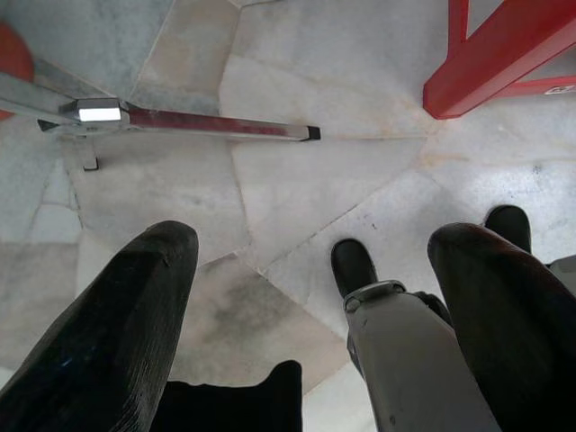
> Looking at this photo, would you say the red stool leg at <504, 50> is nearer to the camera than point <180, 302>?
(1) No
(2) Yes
(1) No
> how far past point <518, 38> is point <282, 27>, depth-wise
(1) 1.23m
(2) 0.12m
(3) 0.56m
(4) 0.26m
(4) 0.26m
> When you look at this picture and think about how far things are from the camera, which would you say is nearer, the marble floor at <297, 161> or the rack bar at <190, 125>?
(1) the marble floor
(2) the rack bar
(2) the rack bar
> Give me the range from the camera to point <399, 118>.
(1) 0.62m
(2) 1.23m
(1) 0.62m
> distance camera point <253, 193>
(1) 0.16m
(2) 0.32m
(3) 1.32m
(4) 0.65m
(4) 0.65m
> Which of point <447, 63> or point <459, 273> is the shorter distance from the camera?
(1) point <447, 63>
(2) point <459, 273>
(2) point <459, 273>
